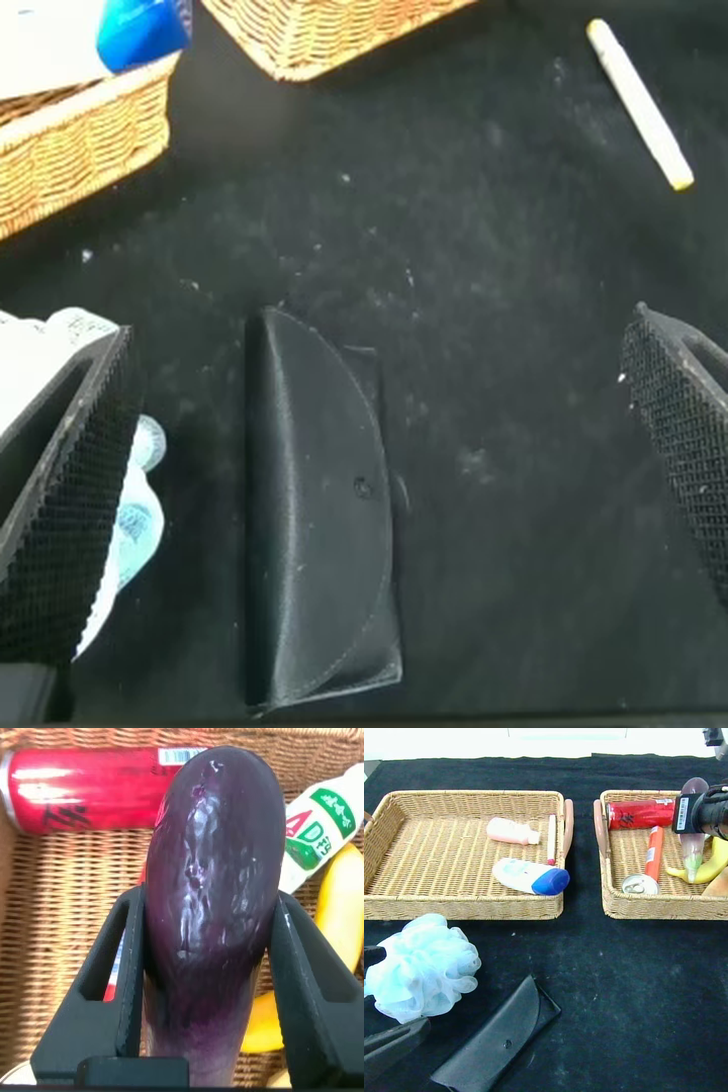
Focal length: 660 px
[request] is pixel (524, 49) more distant from the lens than pixel (320, 534)
Format: JSON
[reply] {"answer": true}
[request] What's the depth of pixel (443, 668) in this frame? (Unit: millimetres) Format: JSON
[reply] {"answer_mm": 303}
[request] need distance pixel (176, 85) to pixel (306, 257)
(Unit: millimetres) Format: JSON
[reply] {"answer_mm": 136}
[request] I'd like to know the distance between pixel (443, 668) and pixel (437, 678). (Unit: millimetres) Format: JSON
[reply] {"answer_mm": 5}
